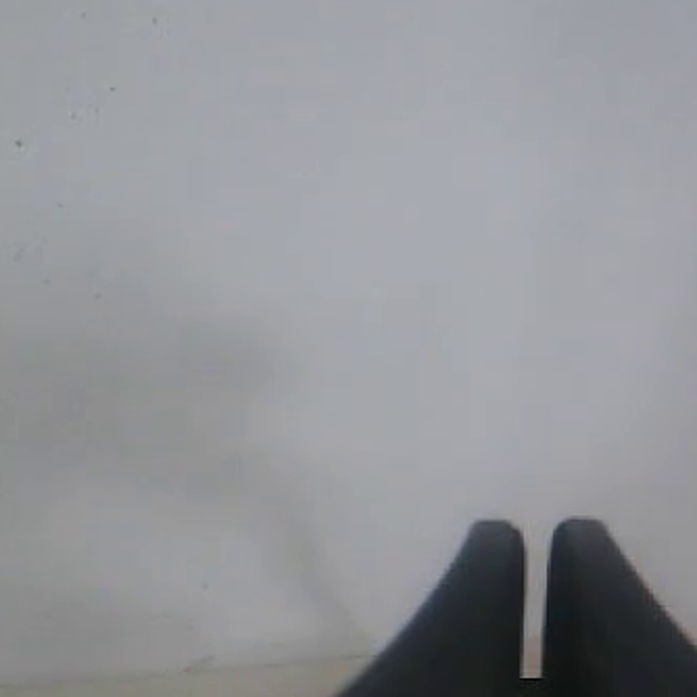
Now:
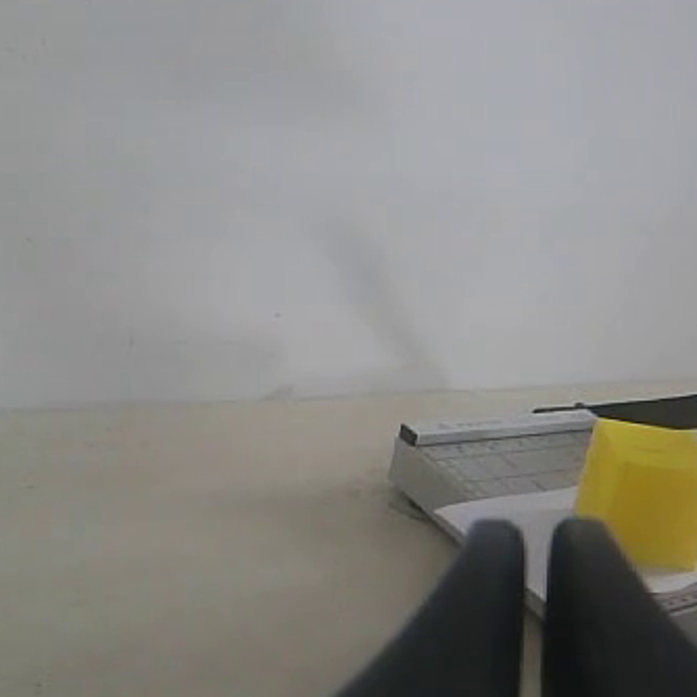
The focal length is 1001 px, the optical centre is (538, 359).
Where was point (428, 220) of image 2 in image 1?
[361, 489]
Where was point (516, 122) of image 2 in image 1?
[449, 397]
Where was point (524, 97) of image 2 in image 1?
[458, 375]
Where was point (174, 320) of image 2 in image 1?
[100, 595]
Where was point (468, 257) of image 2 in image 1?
[398, 523]
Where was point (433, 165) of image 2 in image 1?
[368, 439]
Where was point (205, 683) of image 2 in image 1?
out of view
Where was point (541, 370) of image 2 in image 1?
hidden
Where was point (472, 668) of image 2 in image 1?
on the gripper
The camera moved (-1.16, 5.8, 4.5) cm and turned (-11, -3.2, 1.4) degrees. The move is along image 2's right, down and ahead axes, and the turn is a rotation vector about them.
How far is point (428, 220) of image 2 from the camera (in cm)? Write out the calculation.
Match in image 1: (361, 489)
Lens distortion: small
Without the rotation = (361, 489) rotated by (11, 3.2, -1.4) degrees = (420, 299)
Shift in y = 299 - 220 = 79 px
Pixels from centre = 299 - 359 = -60 px
Depth = (focal length * move down - pixels from centre * move ahead) / shift = (1001 * 5.8 - (-60) * 4.5) / 79 = (5805.8 - (-270)) / 79 = 6075.8 / 79 = 76.9 cm
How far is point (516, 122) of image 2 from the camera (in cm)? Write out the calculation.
Match in image 1: (449, 397)
Lens distortion: small
Without the rotation = (449, 397) rotated by (11, 3.2, -1.4) degrees = (503, 205)
Shift in y = 205 - 122 = 83 px
Pixels from centre = 205 - 359 = -154 px
Depth = (focal length * move down - pixels from centre * move ahead) / shift = (1001 * 5.8 - (-154) * 4.5) / 83 = (5805.8 - (-693)) / 83 = 6498.8 / 83 = 78.3 cm
